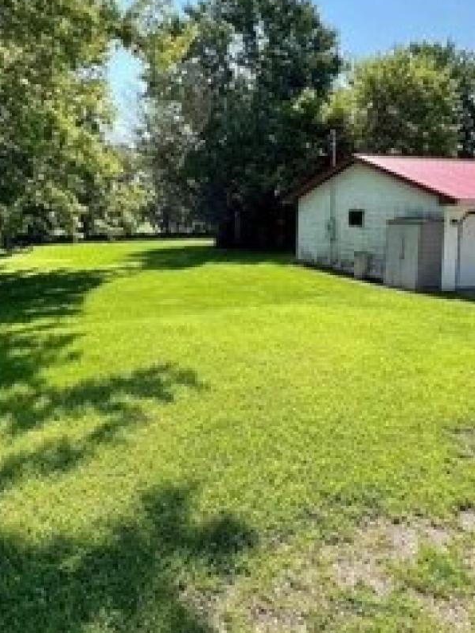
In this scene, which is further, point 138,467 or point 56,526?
point 138,467

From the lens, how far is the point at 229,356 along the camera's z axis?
763 cm

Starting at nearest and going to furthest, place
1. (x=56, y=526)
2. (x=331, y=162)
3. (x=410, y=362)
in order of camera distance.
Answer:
1. (x=56, y=526)
2. (x=410, y=362)
3. (x=331, y=162)

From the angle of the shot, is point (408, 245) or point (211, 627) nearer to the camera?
point (211, 627)

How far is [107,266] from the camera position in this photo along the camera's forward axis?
2283 centimetres

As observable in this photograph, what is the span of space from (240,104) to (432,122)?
340 inches

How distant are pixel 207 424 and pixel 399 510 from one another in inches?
69.1

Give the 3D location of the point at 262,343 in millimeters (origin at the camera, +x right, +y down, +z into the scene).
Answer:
(318, 324, 8392)

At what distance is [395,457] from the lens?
4.84 m

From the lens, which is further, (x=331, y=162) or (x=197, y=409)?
(x=331, y=162)

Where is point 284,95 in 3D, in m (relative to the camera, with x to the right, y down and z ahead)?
(2.19, -10.49, 28.93)

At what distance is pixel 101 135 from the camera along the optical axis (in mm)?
13587

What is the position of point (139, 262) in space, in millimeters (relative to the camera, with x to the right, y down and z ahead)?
(-3849, -2180, 24067)

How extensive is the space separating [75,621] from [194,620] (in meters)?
0.54

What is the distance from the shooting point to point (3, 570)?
3257 mm

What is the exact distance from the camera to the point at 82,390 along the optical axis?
6385 millimetres

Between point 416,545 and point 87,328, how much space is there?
282 inches

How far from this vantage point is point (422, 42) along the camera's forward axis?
39.0 metres

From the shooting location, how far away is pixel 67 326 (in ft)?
33.8

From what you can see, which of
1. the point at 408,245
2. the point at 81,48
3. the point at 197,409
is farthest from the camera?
the point at 408,245

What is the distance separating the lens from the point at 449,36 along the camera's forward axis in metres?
39.7

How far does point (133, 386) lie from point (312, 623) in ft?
12.3

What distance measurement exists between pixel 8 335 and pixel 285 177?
1935cm
